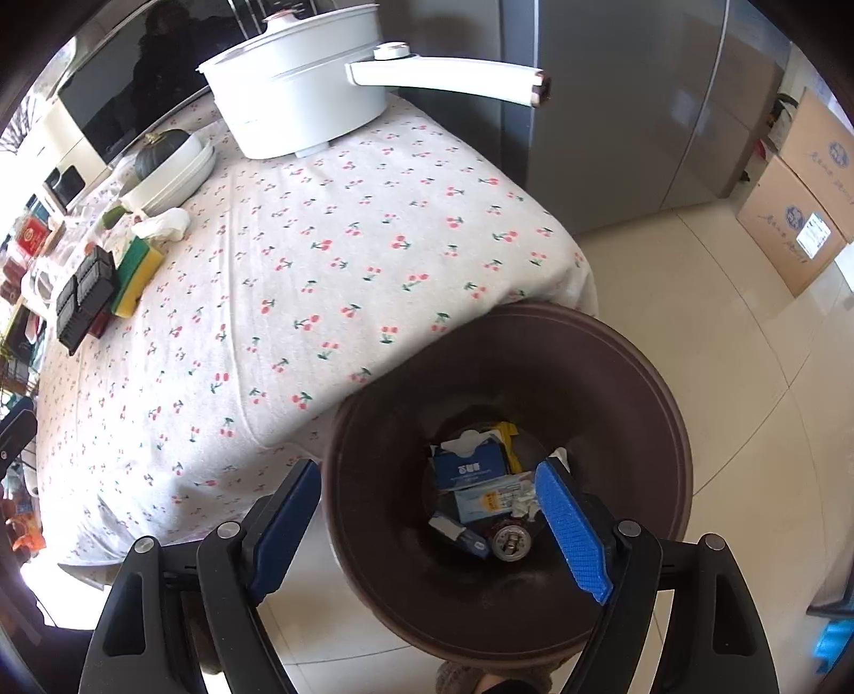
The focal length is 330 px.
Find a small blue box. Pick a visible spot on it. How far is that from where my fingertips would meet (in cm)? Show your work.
Where the fingertips would meet: at (432, 466), depth ≈ 12.9 cm
Small blue box: at (455, 471), depth ≈ 37.5 cm
Forward = object depth - fingertip depth = 37.5 - 12.9 = 24.6 cm
Right of the fingertips ≈ 2.9 cm
Down from the fingertips ≈ 7.6 cm
Straight-line distance = √(forward² + right² + down²) = √(24.6² + 2.9² + 7.6²) = 25.9 cm
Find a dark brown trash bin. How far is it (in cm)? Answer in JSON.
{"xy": [550, 369], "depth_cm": 28.6}
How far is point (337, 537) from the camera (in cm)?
18.5
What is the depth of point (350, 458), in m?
0.221
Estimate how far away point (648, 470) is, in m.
0.209
